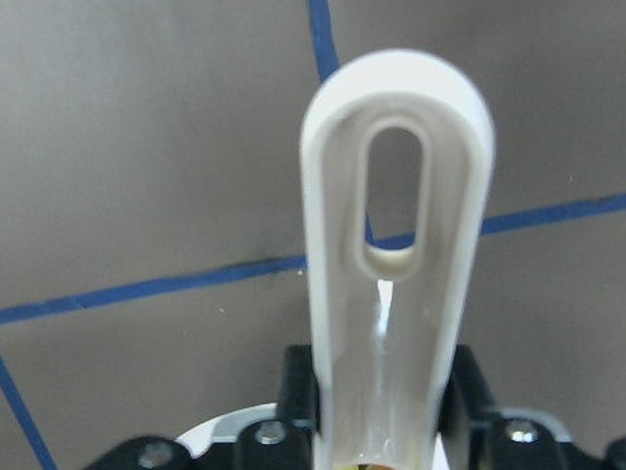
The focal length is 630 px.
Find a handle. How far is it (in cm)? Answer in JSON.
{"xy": [385, 306], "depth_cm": 15.0}
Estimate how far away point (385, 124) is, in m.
0.119
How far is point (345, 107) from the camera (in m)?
0.107
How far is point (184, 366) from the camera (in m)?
0.369
